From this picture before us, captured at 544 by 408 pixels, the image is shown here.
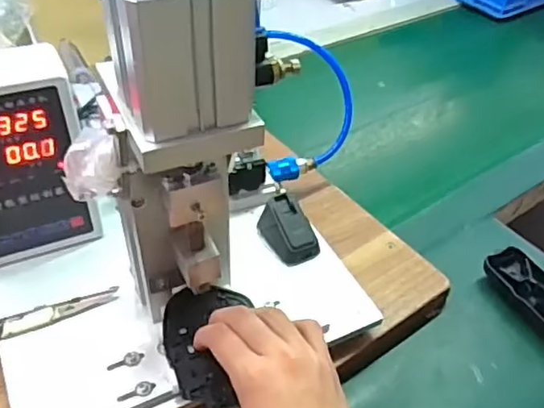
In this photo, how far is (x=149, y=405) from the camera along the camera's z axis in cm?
45.5

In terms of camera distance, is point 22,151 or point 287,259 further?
point 287,259

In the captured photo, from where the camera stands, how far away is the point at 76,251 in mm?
577

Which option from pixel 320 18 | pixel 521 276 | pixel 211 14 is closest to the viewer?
pixel 211 14

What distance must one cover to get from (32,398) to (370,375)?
0.928 feet

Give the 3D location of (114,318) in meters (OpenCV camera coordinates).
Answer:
(-0.131, 0.098, 0.513)

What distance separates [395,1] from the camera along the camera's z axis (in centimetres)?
118.7

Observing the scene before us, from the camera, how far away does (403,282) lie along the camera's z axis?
0.590 meters

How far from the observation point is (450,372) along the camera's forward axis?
541 millimetres

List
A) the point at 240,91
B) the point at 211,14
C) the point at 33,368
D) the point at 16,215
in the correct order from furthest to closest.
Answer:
the point at 16,215
the point at 33,368
the point at 240,91
the point at 211,14

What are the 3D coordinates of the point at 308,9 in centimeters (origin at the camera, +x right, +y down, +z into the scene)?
(7.2, -36.8, 111.5)

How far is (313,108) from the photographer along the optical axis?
0.943 metres

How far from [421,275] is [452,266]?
0.055 meters

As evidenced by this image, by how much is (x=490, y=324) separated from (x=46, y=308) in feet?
1.387

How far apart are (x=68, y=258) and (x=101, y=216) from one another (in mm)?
49

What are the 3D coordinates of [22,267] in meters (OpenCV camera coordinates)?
(-0.226, 0.059, 0.564)

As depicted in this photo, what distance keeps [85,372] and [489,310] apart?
39.3 cm

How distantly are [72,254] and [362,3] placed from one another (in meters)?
0.829

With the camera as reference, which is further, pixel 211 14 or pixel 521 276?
pixel 521 276

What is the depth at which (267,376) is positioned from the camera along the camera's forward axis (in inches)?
14.70

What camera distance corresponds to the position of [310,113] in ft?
3.084

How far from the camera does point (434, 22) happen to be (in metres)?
1.223

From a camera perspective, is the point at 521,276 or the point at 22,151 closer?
the point at 22,151
